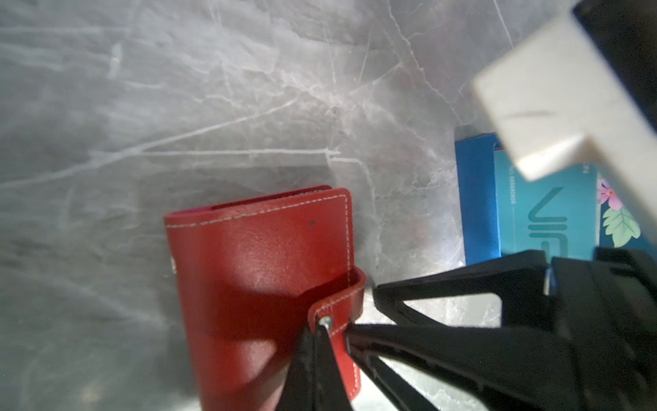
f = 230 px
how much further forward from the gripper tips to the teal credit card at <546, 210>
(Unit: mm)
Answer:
79 millimetres.
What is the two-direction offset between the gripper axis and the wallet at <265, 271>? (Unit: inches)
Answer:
0.7 inches to the left, 1.1 inches up.
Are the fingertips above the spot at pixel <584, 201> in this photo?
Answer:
No.
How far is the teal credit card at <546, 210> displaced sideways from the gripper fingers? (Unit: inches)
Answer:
6.4 inches to the right.
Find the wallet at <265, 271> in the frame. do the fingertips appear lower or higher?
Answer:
Lower.
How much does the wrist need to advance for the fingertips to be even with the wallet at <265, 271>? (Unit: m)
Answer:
0.005 metres.
